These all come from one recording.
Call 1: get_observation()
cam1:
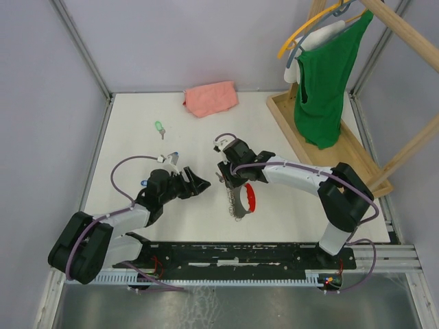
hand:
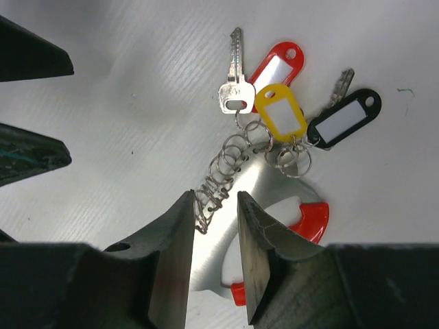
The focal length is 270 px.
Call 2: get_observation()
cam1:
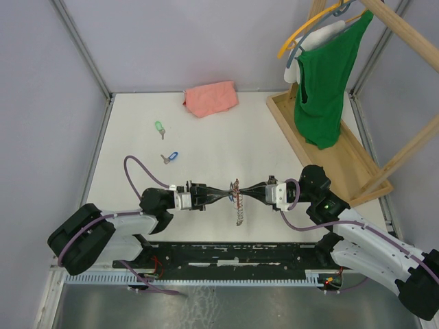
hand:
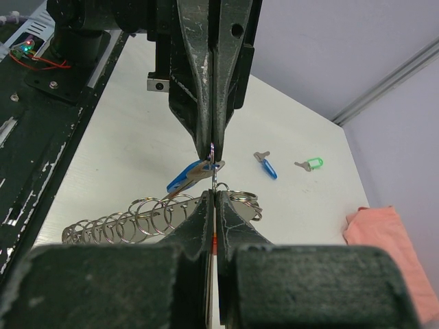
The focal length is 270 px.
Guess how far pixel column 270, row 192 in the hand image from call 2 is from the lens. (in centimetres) 52.3
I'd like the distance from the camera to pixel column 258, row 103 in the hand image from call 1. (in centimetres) 17.2
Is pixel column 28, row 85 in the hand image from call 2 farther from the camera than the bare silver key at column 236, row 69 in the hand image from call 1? Yes.
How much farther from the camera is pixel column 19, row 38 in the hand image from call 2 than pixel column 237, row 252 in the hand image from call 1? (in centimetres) 18.2
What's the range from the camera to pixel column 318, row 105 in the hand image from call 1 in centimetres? 17.3
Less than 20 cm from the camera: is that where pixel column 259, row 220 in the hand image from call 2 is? No.
